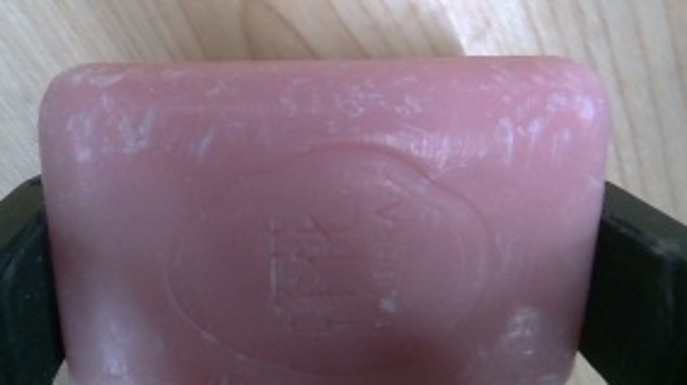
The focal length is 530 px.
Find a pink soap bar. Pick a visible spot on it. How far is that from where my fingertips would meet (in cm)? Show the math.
Where the fingertips would meet: pixel (323, 207), depth ≈ 11.2 cm
Pink soap bar: pixel (322, 219), depth ≈ 6.5 cm
Forward = object depth - fingertip depth = 6.5 - 11.2 = -4.7 cm
Right of the fingertips ≈ -0.4 cm
Down from the fingertips ≈ -0.1 cm
Total distance = √(forward² + right² + down²) = √((-4.7)² + (-0.4)² + (-0.1)²) = 4.7 cm
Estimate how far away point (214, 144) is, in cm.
6.2
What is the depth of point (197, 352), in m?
0.07
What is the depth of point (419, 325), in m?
0.07
